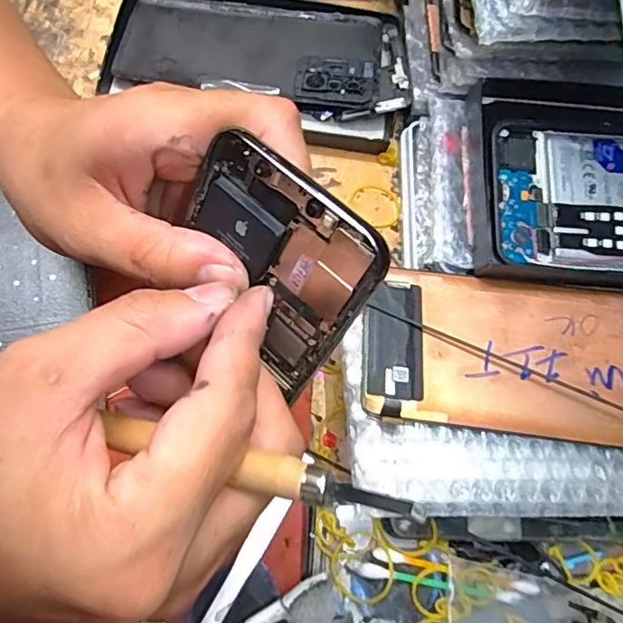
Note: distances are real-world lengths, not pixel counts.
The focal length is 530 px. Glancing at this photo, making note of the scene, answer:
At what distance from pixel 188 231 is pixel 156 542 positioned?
0.098 m

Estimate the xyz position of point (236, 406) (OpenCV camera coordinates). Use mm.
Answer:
(-21, 25, 143)

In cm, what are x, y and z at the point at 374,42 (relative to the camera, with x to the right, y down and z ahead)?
(3.8, -17.0, 32.7)

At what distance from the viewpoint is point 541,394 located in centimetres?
24.2

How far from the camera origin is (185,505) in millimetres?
130

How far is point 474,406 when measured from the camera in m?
0.238

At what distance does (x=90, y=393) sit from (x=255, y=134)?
0.092m

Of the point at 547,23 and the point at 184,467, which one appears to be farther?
the point at 547,23

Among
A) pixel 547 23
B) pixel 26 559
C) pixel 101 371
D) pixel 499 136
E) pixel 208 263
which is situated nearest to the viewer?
pixel 26 559

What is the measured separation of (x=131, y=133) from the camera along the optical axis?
16.2cm

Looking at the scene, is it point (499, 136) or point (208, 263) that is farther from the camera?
point (499, 136)

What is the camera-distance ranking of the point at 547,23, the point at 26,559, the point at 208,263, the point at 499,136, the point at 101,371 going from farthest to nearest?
1. the point at 499,136
2. the point at 547,23
3. the point at 208,263
4. the point at 101,371
5. the point at 26,559

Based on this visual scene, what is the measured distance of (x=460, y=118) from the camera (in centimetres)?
28.4

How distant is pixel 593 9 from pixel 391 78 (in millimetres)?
111

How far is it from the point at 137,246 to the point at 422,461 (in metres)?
0.144

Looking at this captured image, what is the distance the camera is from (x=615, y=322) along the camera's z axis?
26.0 centimetres

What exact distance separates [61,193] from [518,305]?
20.4 cm

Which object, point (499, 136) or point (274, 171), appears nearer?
point (274, 171)

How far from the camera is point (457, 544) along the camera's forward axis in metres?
0.254

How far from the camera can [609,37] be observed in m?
0.242

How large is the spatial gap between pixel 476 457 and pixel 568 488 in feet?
0.115

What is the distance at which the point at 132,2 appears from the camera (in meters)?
0.321

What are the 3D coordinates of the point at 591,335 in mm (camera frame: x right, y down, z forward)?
(122, 9, 256)
